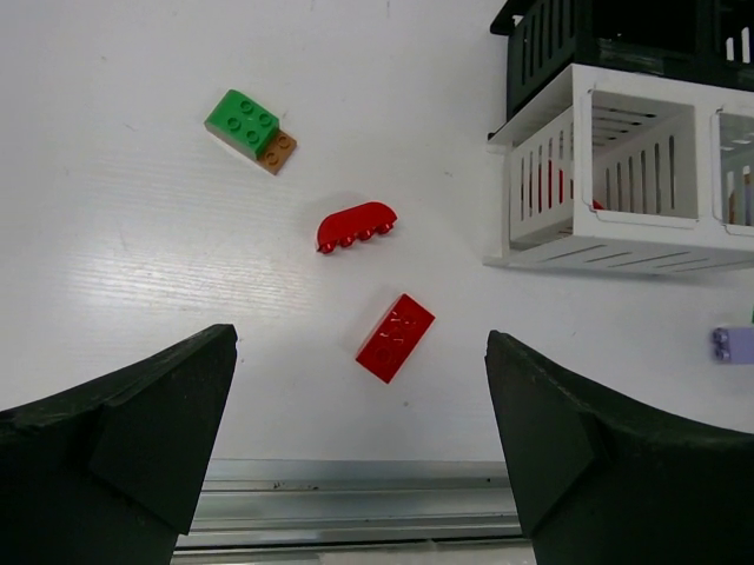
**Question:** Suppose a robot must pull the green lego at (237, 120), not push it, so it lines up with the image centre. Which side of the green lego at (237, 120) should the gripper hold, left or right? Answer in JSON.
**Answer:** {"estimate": "right"}

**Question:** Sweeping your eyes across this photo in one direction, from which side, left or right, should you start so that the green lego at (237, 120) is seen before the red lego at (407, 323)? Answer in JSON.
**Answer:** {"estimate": "left"}

